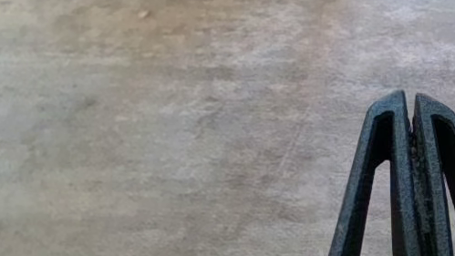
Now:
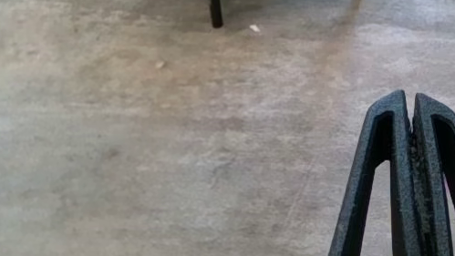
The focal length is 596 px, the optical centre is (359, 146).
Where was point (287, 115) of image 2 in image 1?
[280, 63]
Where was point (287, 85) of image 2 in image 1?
[281, 33]
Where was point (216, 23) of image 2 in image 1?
out of view
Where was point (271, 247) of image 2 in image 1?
[260, 199]
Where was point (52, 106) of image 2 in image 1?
[25, 55]
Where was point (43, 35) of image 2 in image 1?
out of view
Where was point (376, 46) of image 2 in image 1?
out of view
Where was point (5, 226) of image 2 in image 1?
out of view
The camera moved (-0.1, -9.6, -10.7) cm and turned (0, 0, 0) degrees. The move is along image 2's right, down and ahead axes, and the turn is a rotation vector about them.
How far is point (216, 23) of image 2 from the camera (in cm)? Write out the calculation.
Match in image 1: out of view, so can't triangulate
Depth by eye ≈ 149.9 cm
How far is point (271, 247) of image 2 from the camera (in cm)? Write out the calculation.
Match in image 1: (260, 199)
Lens distortion: small
Without the rotation = (260, 199) rotated by (0, 0, 0) degrees = (260, 199)
Parallax in y = 199 - 247 = -48 px
Pixels from centre = 199 - 146 = 53 px
Depth = (focal length × move down - pixels from centre × move ahead) / parallax = (596 × (-9.6) - 53 × (-10.7)) / (-48) = (-5721.6 - (-567.1)) / (-48) = -5154.5 / (-48) = 107.4 cm
